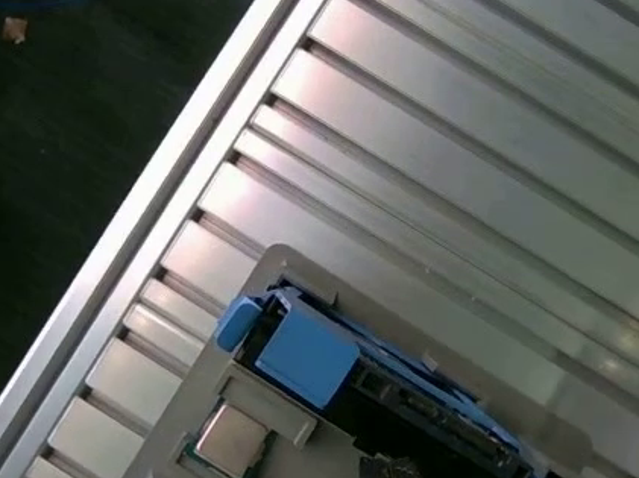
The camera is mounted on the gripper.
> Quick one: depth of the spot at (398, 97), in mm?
349 millimeters
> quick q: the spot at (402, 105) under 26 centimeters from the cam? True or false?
false
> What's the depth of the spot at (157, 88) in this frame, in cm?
117.3 centimeters
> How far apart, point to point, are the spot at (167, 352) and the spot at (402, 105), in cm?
19.7 centimeters
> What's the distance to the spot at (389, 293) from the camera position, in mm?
344 millimeters
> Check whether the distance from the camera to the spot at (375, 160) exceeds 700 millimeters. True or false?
false
